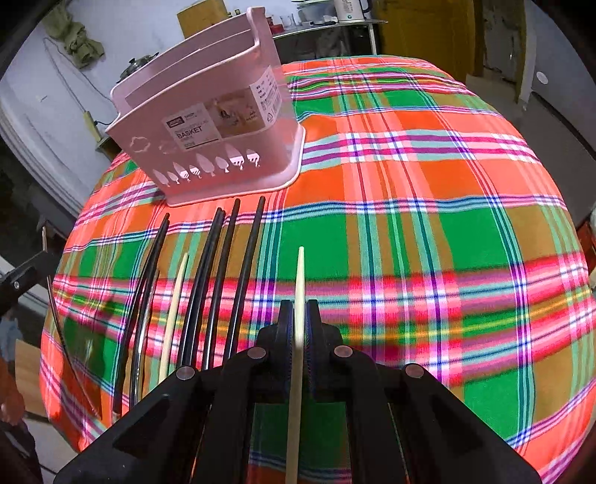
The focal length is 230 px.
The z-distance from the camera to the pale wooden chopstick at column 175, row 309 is 0.147 metres.
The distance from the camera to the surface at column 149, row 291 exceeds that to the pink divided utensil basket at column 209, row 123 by 0.034 metres.
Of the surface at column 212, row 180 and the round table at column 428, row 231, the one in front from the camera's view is the round table at column 428, row 231.
